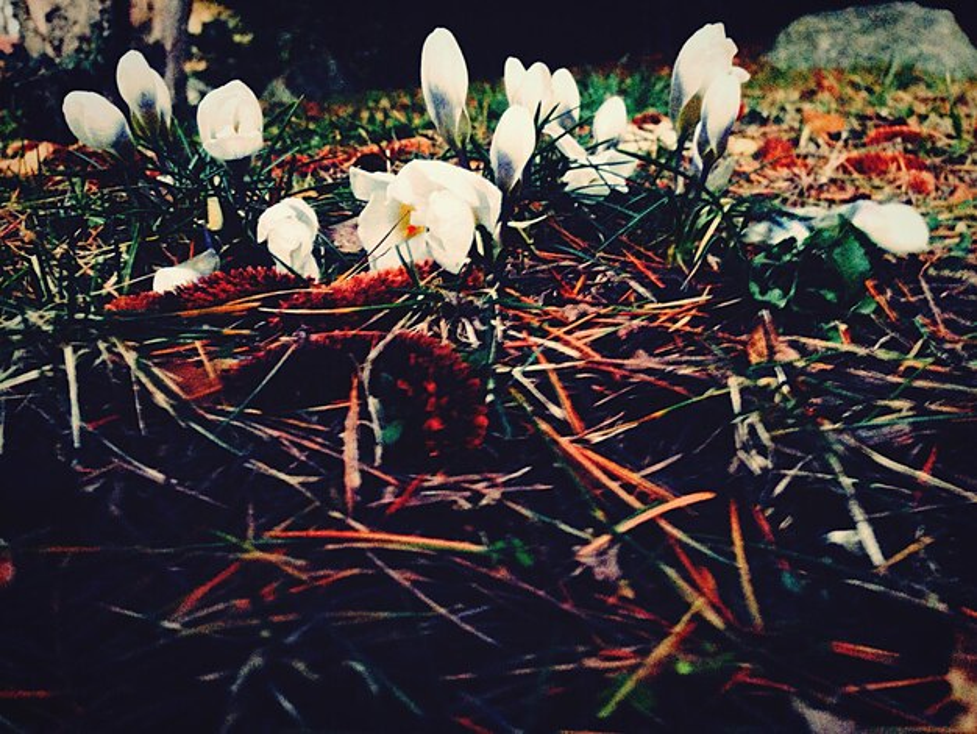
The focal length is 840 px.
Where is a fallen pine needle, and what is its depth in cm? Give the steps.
Location: (643, 520)
Endpoints: (578, 552), (714, 492)
Span in pixels = sqrt((714 - 578)**2 + (552 - 492)**2) = 149 px
True span ~ 3.7 cm
Distance = focal length * true span / span in pixels = 840 * 3.7 / 149 = 20.9 cm
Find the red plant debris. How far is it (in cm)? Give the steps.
Location: (394, 381)
Endpoints: (238, 363), (484, 406)
Span in pixels = sqrt((484 - 238)**2 + (406 - 363)**2) = 250 px
True span ~ 7.2 cm
Distance = focal length * true span / span in pixels = 840 * 7.2 / 250 = 24.2 cm
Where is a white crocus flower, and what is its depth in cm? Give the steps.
Location: (423, 213)
Endpoints: (359, 219), (501, 206)
Span in pixels = sqrt((501 - 359)**2 + (219 - 206)**2) = 143 px
True span ~ 4.6 cm
Distance = focal length * true span / span in pixels = 840 * 4.6 / 143 = 27.0 cm
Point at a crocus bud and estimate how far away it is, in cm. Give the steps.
Location: (445, 86)
Endpoints: (437, 28), (456, 149)
Span in pixels = sqrt((456 - 437)**2 + (149 - 28)**2) = 122 px
True span ~ 4.2 cm
Distance = focal length * true span / span in pixels = 840 * 4.2 / 122 = 28.9 cm
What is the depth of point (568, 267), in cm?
31.3
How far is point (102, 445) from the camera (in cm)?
22.5
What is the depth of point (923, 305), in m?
0.304
